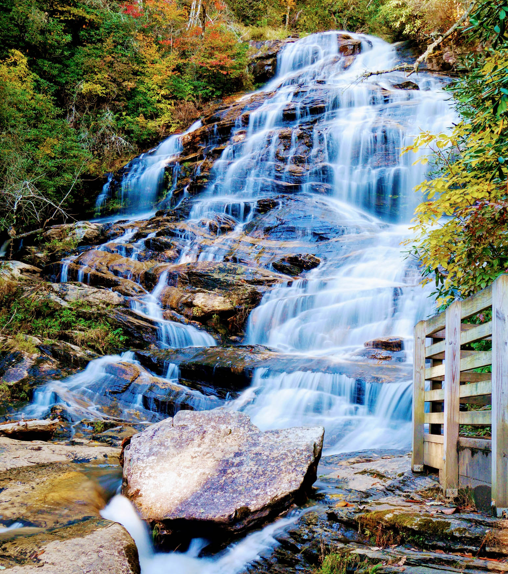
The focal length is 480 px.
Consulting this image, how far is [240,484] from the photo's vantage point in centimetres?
472

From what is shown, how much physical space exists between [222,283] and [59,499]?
29.9ft

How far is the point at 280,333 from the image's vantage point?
40.3 ft

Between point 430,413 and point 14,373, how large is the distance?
7.87 m

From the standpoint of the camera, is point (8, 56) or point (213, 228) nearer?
point (213, 228)

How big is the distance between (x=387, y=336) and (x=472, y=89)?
6052 mm

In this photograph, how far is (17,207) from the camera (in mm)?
16847

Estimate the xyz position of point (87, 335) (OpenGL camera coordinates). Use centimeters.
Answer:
(-387, -113, -1123)

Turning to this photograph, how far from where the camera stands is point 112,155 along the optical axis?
22666mm

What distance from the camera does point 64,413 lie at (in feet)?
27.3

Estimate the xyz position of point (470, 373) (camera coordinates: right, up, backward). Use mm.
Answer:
(2106, -841, -4601)

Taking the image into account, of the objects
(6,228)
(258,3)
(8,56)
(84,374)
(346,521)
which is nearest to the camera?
(346,521)

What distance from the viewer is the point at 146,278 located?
47.8 ft

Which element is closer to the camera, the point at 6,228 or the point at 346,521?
the point at 346,521

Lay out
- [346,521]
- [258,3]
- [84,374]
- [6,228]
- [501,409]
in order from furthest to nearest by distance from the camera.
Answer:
[258,3] → [6,228] → [84,374] → [346,521] → [501,409]

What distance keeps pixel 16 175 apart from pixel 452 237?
49.5 ft

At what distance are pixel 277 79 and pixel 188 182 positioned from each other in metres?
9.83

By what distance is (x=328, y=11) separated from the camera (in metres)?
33.7

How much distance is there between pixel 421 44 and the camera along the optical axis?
2537cm

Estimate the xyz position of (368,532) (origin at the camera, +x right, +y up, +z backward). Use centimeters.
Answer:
(96, -205, -396)

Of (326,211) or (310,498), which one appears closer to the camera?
(310,498)

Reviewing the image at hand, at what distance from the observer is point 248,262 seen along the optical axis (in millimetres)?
15165

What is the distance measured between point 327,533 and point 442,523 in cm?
100
